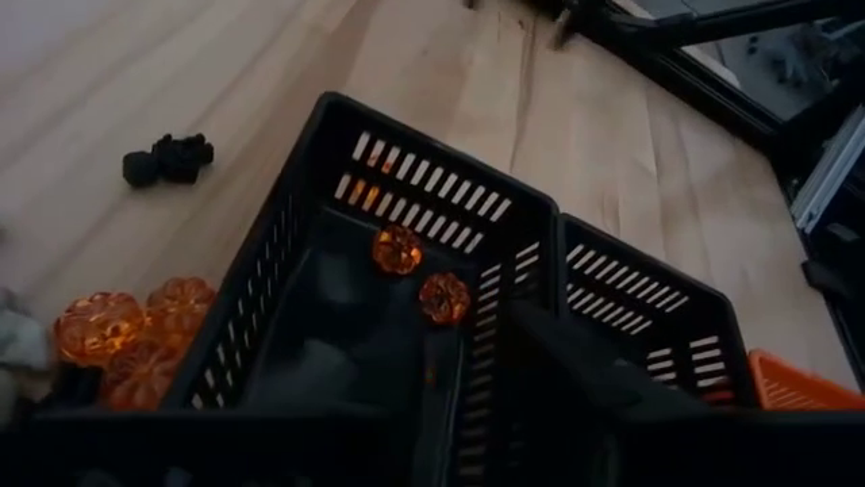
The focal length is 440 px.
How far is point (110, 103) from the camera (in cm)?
18.9
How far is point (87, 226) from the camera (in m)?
0.161
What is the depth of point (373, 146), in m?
0.187
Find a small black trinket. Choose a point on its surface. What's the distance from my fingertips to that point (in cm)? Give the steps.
Where the fingertips would meet: pixel (476, 324), depth: about 11.0 cm
Small black trinket: pixel (168, 157), depth: about 17.9 cm
Ahead = object depth - fingertip depth = 17.9 - 11.0 = 6.9 cm
Right of the fingertips: about -12.0 cm
Down from the fingertips: about -5.6 cm
Straight-line distance = sqrt(ahead^2 + right^2 + down^2) = sqrt(6.9^2 + (-12.0)^2 + (-5.6)^2) = 14.9 cm
